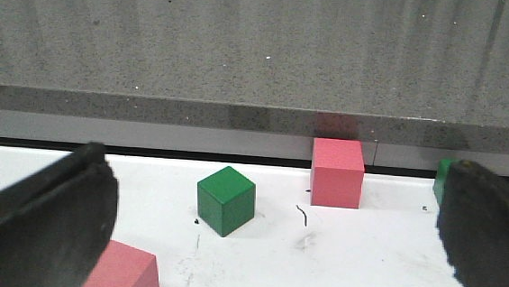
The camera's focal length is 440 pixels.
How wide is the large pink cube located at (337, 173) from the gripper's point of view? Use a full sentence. The large pink cube located at (337, 173) measures 6.1 centimeters across.
